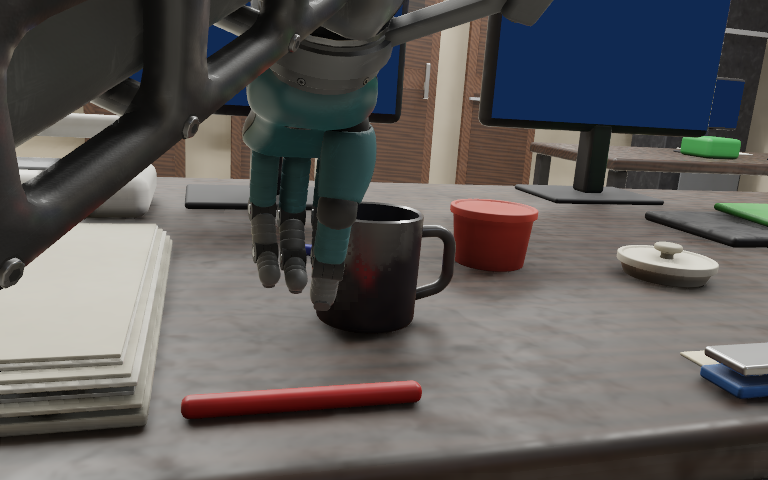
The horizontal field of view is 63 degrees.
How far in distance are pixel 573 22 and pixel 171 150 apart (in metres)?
3.003

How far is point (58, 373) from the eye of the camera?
0.364 meters

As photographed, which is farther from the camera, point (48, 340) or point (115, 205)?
point (115, 205)

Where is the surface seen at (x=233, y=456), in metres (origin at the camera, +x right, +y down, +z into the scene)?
(-0.081, 0.116, 0.340)

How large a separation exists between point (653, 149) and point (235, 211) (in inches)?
106.27

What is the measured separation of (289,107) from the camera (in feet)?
0.959

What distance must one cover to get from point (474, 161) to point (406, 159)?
488mm

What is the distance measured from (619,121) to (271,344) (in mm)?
1060

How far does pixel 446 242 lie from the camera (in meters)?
0.560

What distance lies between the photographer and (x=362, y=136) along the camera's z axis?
0.328m

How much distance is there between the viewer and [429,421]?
390 millimetres

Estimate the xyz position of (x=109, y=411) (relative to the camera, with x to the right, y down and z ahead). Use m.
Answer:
(-0.157, 0.098, 0.361)

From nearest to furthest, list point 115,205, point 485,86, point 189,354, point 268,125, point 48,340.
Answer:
1. point 268,125
2. point 48,340
3. point 189,354
4. point 115,205
5. point 485,86

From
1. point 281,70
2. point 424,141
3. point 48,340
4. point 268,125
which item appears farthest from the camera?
point 424,141

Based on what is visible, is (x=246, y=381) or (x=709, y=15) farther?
(x=709, y=15)

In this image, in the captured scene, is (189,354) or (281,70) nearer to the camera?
(281,70)

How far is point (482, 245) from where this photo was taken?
727 mm

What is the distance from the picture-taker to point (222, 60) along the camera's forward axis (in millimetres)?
146

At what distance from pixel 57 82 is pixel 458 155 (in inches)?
167.96

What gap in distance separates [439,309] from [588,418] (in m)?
0.209

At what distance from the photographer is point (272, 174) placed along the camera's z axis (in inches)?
15.13

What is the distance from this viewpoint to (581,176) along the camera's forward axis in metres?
1.349

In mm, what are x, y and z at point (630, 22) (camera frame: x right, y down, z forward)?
(494, -436, 1269)
